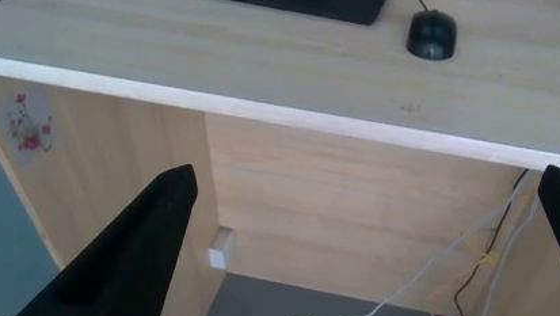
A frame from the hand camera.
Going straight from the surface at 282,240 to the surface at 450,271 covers 0.46 meters.
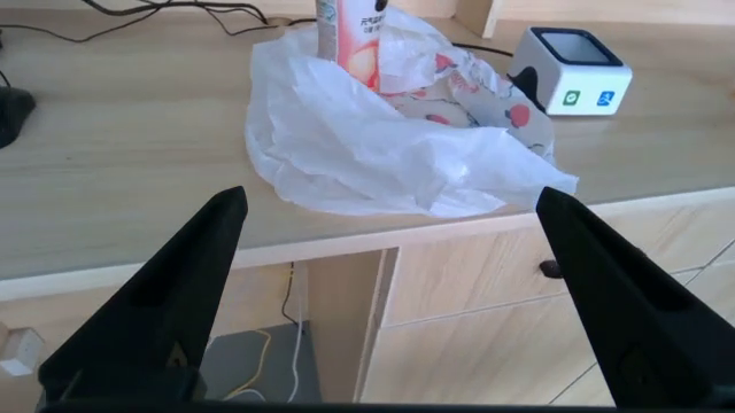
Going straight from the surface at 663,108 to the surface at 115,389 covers 0.66 meters.
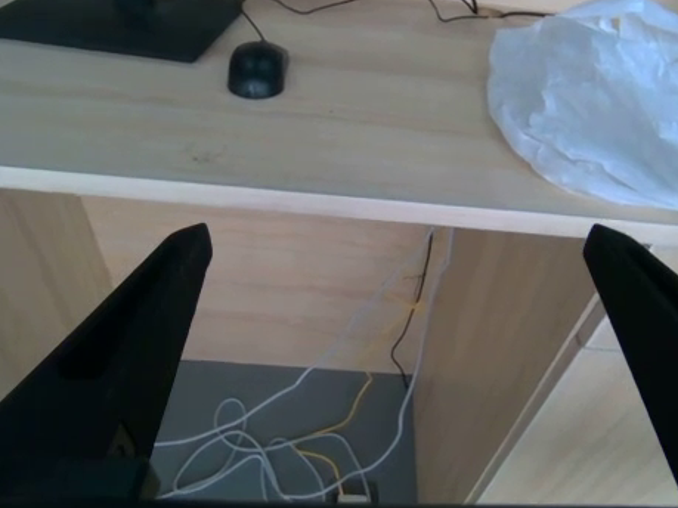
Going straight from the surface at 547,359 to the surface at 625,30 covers 0.36 meters.
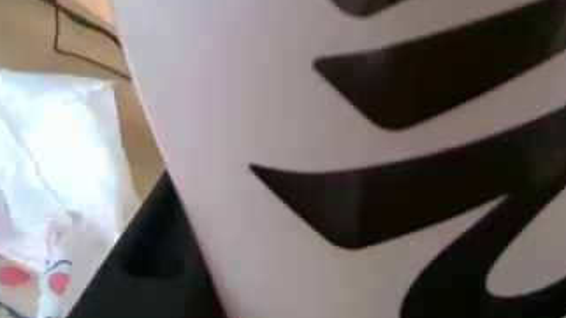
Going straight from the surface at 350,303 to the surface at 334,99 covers 0.03 meters.
